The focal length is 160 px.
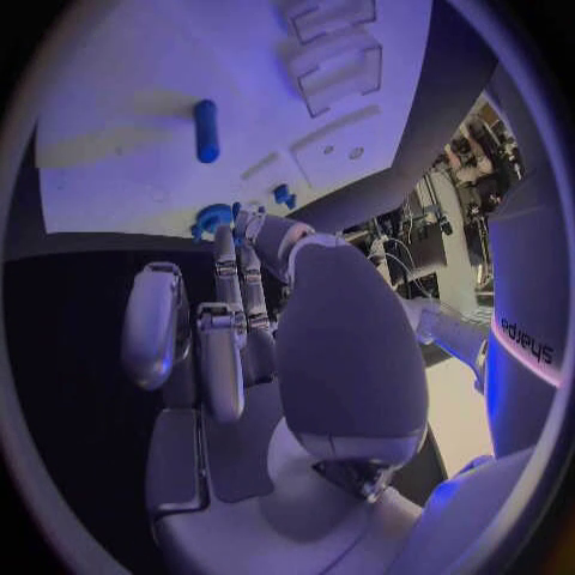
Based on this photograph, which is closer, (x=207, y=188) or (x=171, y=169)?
(x=171, y=169)

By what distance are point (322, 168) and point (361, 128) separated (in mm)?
73

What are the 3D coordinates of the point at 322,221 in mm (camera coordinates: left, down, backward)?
(-121, -160, -467)

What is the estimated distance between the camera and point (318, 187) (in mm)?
262

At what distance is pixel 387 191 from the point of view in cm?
36.3

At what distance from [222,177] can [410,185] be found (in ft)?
1.635

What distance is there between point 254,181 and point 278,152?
5.0 cm

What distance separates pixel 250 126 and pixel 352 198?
1.057ft

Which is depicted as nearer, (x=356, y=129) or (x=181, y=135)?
(x=181, y=135)

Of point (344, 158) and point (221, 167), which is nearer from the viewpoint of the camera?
point (221, 167)

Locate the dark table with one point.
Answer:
(72, 312)

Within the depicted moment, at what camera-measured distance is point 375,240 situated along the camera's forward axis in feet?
4.614

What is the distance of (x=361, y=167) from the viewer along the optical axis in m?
0.228

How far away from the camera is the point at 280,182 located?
0.217 m

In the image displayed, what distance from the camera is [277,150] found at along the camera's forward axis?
0.159 meters

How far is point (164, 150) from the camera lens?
0.332ft

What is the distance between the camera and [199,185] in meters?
0.164

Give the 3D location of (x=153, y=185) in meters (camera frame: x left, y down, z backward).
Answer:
(0.140, -0.088, -0.128)
